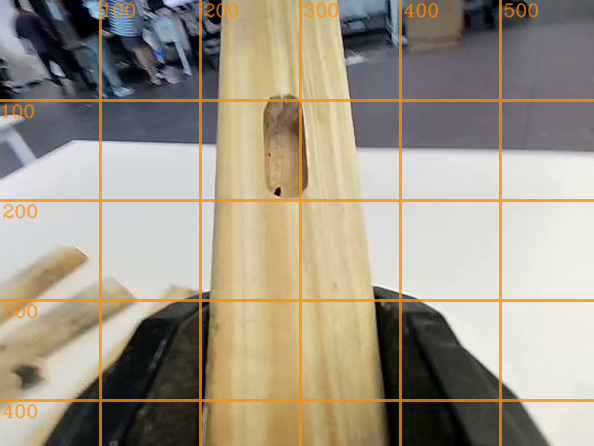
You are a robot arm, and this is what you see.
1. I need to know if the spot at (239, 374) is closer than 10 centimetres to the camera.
yes
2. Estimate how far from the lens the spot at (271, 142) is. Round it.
11 centimetres or so.
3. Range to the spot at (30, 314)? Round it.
Roughly 33 centimetres.
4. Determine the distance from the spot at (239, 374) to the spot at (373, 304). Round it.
Just about 3 centimetres.
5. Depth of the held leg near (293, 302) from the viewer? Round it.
About 8 centimetres from the camera.
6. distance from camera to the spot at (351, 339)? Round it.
7 centimetres or so.
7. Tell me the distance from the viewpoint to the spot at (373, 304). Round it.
8 centimetres, roughly.
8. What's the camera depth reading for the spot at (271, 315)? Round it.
8 centimetres or so.
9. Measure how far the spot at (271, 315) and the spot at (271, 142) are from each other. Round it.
5 centimetres
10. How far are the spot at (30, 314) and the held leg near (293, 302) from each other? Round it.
The distance is about 37 centimetres.
